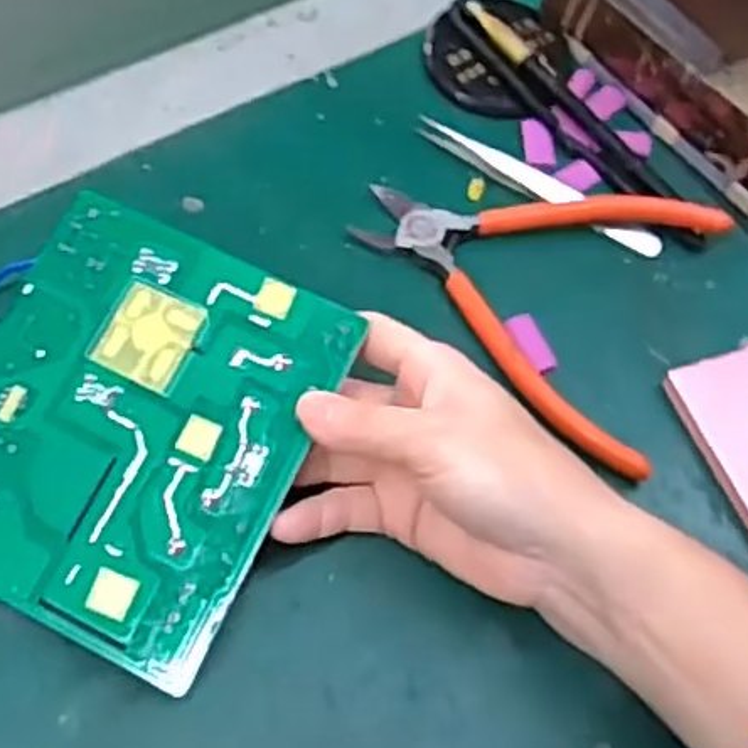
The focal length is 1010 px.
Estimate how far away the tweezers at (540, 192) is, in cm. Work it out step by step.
Edge pixels: (418, 123), (661, 250)
True span parallel to the image plane: about 11.8 cm
Apparent span = sqrt((661 - 418)^2 + (250 - 123)^2) = 274 px
Depth = focal length * true span / apparent span = 1010 * 11.8 / 274 = 43.5 cm
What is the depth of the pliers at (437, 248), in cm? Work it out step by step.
Edge pixels: (351, 229), (736, 226)
True span parallel to the image plane: about 15.5 cm
Apparent span = sqrt((736 - 351)^2 + (229 - 226)^2) = 385 px
Depth = focal length * true span / apparent span = 1010 * 15.5 / 385 = 40.7 cm
